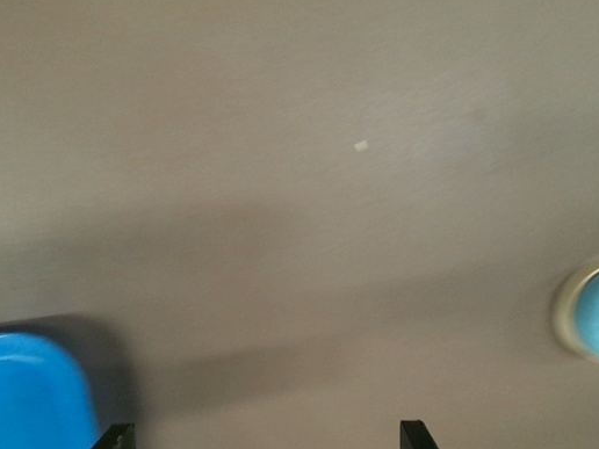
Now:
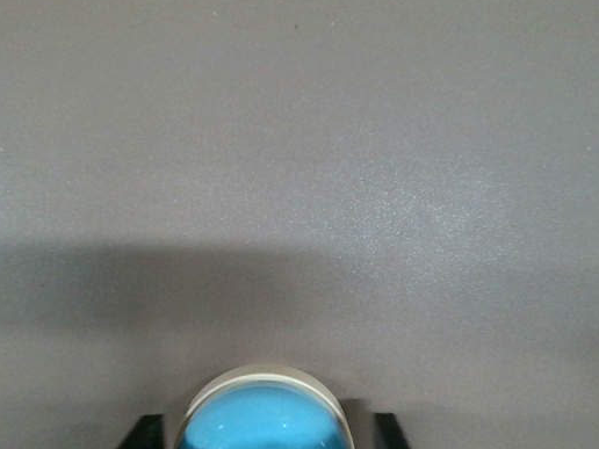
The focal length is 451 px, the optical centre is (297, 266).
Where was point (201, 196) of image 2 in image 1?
[553, 173]
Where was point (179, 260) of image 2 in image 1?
[546, 213]
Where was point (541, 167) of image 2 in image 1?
out of view
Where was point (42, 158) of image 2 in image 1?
[460, 176]
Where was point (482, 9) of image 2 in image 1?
out of view
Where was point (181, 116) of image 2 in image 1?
[534, 129]
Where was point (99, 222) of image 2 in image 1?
[498, 204]
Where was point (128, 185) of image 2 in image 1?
[511, 178]
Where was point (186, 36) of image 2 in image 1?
[528, 79]
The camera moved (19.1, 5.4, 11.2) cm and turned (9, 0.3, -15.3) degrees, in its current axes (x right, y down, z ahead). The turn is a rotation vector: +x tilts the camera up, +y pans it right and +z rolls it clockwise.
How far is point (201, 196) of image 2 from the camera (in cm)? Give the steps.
In image 1: (553, 173)
Lens distortion: small
Corrected for the turn = (553, 173) rotated by (-9, -0.3, 15.3) degrees = (554, 314)
Shift in x = 554 - 201 = 353 px
Pixels from centre = 554 - 297 = 257 px
Depth = (focal length * move right - pixels from centre * move ahead) / shift = (451 * 19.1 - 257 * 11.2) / 353 = (8614.1 - 2878.4) / 353 = 5735.7 / 353 = 16.2 cm
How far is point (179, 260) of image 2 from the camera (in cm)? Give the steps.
In image 1: (546, 213)
Lens distortion: small
Corrected for the turn = (546, 213) rotated by (-9, -0.3, 15.3) degrees = (540, 351)
Shift in x = 540 - 179 = 361 px
Pixels from centre = 540 - 297 = 243 px
Depth = (focal length * move right - pixels from centre * move ahead) / shift = (451 * 19.1 - 243 * 11.2) / 361 = (8614.1 - 2721.6) / 361 = 5892.5 / 361 = 16.3 cm
